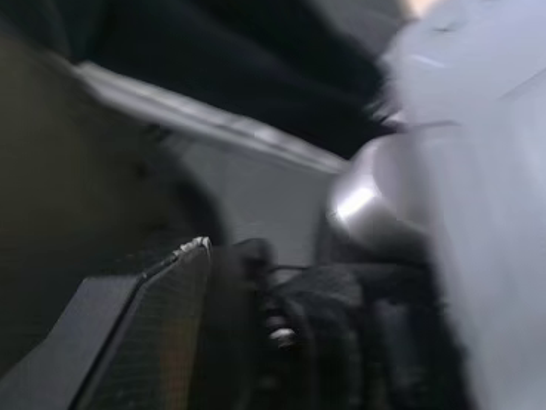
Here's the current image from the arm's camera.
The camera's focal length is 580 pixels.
Prompt: Tell me how far into the scene the spot at column 108, row 293 sits, measured from the camera. Round it. Say it as you would aloud.
Response: Eight centimetres.

Prompt: Find the real distance, not the image one, between the spot at column 39, row 348 and the spot at column 135, row 373. Round it. Say it as you would aloud.
Response: One centimetre.

Prompt: What's the camera depth reading for the spot at column 139, row 262? Round it. Say it as you would aloud.
Response: Nine centimetres.

Prompt: The spot at column 193, row 283 or the spot at column 39, row 348: which one is nearer the camera?
Response: The spot at column 39, row 348.

Prompt: What depth does the camera see the spot at column 135, row 373 at? Round it. Say it as you would aloud.
Response: Seven centimetres.

Prompt: How far is the spot at column 193, row 283 located from the spot at column 139, row 262? Round it. Say it as you would aloud.
Response: One centimetre.

